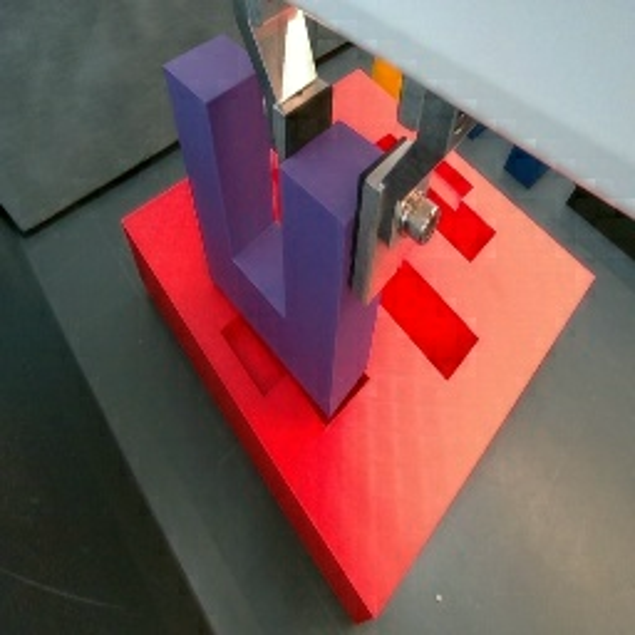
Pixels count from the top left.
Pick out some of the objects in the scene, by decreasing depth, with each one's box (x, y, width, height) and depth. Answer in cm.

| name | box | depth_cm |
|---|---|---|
| yellow block | [372, 57, 30, 42] | 40.6 |
| blue block | [504, 146, 44, 43] | 37.5 |
| red board with slots | [124, 74, 469, 546] | 24.4 |

